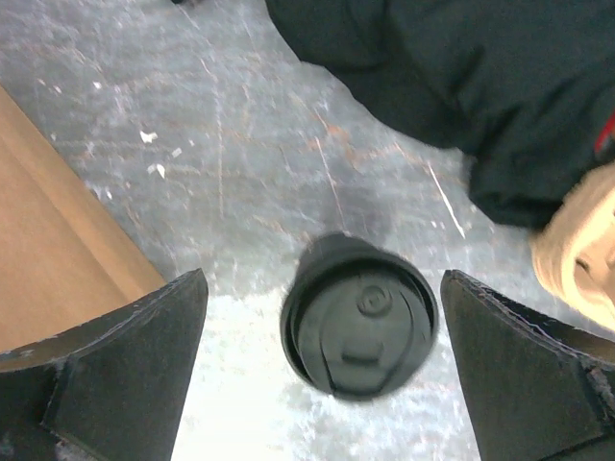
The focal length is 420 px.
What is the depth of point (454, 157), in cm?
32.6
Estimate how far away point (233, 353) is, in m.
0.34
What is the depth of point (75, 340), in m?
0.09
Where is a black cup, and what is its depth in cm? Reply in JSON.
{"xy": [358, 312], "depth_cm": 21.6}
